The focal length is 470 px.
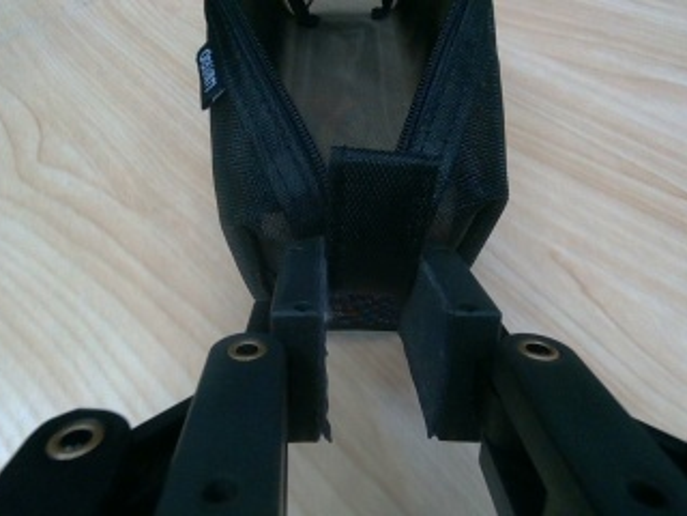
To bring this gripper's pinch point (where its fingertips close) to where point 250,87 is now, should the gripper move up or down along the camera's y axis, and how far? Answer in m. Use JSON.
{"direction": "up", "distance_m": 0.042}

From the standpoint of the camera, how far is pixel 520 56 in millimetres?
235

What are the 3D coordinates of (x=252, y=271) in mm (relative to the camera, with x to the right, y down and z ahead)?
(-22, 3, 113)

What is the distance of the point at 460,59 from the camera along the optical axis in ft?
0.326

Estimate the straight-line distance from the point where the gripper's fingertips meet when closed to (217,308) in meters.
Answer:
0.066

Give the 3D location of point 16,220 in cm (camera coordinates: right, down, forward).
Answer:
(-13.4, -1.5, 18.3)

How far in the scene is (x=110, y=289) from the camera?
16.4 centimetres

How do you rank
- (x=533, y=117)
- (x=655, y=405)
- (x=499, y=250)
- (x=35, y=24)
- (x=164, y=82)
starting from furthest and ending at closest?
(x=35, y=24) → (x=164, y=82) → (x=533, y=117) → (x=499, y=250) → (x=655, y=405)

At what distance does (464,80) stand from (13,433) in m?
0.159

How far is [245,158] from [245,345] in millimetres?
42

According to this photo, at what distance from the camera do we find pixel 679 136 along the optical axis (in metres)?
0.201

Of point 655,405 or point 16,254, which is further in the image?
point 16,254

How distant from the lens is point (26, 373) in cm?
14.6

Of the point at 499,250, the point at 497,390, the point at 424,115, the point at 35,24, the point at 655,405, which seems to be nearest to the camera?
the point at 497,390

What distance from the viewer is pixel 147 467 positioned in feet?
0.204

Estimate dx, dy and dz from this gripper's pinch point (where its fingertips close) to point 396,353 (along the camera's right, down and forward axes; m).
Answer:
(0.014, 0.024, 0.036)

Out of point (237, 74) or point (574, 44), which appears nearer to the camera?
point (237, 74)

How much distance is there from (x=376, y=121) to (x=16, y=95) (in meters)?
0.188

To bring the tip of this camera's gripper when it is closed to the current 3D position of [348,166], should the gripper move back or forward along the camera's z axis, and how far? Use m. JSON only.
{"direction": "back", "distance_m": 0.035}

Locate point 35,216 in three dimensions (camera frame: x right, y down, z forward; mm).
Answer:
(-127, -17, 185)

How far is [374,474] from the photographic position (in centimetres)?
12.8

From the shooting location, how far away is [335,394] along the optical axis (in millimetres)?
142

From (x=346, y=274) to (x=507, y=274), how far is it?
0.306 ft

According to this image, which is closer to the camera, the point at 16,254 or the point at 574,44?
the point at 16,254

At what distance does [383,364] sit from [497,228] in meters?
0.069

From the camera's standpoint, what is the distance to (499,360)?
73 mm

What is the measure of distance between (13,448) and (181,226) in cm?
9.0
